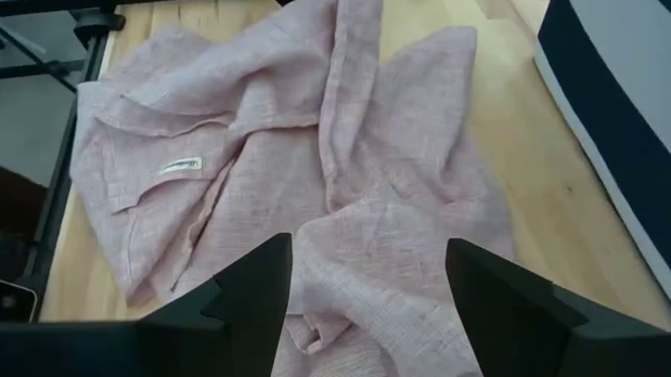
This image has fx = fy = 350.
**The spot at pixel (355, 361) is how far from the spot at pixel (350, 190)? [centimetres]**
approximately 13.6 centimeters

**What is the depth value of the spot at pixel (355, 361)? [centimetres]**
approximately 25.1 centimeters

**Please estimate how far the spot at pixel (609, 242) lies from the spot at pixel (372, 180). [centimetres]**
approximately 21.4 centimeters

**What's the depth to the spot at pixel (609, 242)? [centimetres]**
approximately 30.1 centimeters

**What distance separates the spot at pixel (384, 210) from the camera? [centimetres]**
approximately 25.9 centimeters

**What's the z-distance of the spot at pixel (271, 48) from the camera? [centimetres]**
approximately 31.2 centimeters

